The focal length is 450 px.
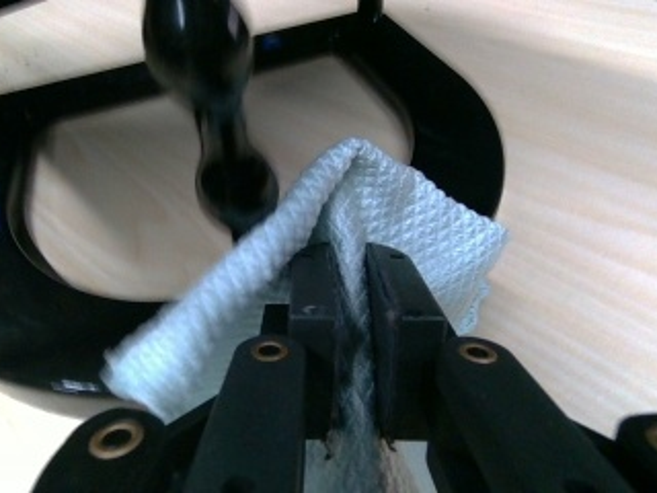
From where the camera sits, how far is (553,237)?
18.0 cm

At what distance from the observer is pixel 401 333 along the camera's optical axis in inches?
2.79

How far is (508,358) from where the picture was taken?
0.217ft

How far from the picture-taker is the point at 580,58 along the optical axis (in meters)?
0.271

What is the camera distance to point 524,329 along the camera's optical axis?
153mm

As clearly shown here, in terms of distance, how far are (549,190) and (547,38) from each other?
0.148 m

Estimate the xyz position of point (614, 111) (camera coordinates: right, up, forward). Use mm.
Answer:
(144, 68, 233)

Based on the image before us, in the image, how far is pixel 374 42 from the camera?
28.1cm

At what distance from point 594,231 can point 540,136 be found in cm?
6.3

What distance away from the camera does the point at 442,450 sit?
67 mm

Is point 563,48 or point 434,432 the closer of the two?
point 434,432

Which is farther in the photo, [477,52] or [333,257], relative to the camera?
[477,52]

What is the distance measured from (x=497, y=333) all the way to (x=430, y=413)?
90mm

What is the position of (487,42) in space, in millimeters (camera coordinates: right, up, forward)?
(101, 131, 291)

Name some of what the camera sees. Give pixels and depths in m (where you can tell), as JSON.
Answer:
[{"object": "folded white cloth", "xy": [403, 216], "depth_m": 0.111}, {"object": "glossy black stem", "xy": [222, 155]}]

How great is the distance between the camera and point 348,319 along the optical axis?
0.090 meters

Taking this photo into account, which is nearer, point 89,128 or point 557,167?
point 557,167

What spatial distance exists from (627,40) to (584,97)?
0.255ft
